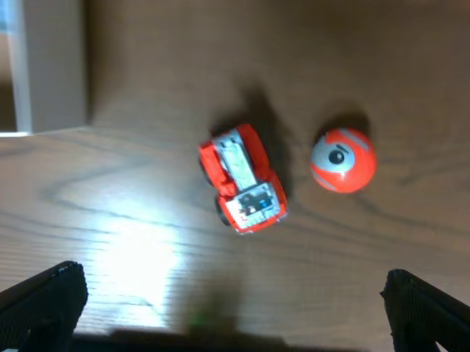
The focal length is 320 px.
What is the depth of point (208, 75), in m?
0.305
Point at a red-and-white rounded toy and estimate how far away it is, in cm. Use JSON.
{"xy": [343, 165], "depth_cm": 26.8}
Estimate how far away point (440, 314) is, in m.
0.071
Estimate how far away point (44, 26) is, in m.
0.227
